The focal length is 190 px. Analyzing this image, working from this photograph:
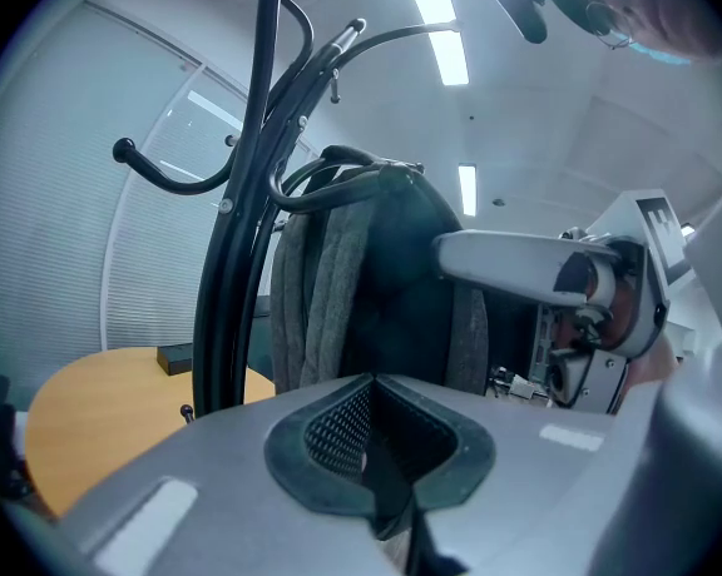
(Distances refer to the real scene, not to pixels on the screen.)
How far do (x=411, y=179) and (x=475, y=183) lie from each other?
2.378 metres

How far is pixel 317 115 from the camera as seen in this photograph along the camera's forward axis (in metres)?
1.289

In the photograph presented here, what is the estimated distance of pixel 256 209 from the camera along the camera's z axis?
0.133 meters

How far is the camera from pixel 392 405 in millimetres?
86

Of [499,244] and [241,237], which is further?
[241,237]

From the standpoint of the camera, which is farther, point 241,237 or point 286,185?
point 286,185

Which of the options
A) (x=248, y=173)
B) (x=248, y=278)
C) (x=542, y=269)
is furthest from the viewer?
(x=248, y=278)

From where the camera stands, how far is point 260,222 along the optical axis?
142mm

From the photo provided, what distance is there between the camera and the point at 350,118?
5.157 ft

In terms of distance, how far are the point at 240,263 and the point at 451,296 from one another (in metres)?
0.157

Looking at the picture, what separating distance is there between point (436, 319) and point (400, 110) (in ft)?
8.765

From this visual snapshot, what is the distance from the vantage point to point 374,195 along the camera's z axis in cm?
11.4

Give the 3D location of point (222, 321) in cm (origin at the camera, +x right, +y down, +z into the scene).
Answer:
(-10.7, 2.6, 12.8)

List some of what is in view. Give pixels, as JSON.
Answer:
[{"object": "backpack", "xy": [342, 294]}]

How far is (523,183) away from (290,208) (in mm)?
3207

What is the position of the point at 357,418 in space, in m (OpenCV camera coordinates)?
(-0.002, 0.068, 0.087)

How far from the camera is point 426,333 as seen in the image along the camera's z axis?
12.3 cm

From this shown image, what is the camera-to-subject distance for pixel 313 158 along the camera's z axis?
56.35 inches
